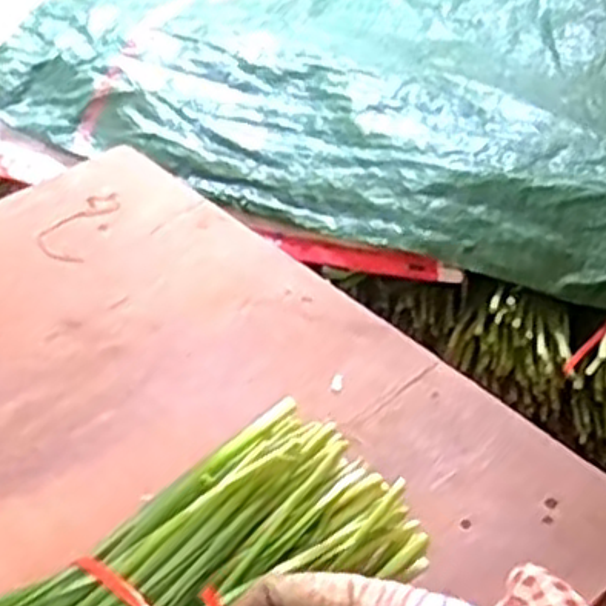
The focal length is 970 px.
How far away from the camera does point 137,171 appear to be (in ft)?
2.39

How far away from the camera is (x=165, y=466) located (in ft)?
1.72

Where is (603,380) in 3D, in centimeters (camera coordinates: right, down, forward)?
(23.9, 6.2, 74.9)

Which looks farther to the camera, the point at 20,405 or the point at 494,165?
the point at 494,165

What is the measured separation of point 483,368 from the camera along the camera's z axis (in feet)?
2.54

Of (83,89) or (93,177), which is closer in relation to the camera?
(93,177)

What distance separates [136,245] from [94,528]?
22.6cm

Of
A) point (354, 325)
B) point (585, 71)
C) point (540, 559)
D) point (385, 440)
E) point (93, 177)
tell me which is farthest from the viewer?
point (585, 71)

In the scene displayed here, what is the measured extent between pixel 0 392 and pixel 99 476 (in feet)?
0.29

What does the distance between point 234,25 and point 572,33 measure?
0.37m

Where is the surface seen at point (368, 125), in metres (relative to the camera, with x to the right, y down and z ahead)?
(0.055, -0.148, 0.806)

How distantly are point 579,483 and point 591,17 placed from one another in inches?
26.53

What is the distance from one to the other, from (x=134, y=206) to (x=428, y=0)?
22.69 inches

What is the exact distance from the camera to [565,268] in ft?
2.51

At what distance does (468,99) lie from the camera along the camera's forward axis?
0.86m

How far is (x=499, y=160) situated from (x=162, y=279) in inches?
12.02

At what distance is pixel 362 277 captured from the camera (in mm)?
762

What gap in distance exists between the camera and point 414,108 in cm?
82.2

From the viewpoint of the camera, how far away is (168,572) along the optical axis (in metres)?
0.38

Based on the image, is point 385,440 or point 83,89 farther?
point 83,89

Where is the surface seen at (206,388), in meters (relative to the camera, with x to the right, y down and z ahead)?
(-0.055, 0.050, 0.567)

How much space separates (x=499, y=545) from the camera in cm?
48.9

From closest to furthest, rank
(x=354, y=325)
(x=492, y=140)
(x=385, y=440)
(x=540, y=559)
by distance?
(x=540, y=559), (x=385, y=440), (x=354, y=325), (x=492, y=140)
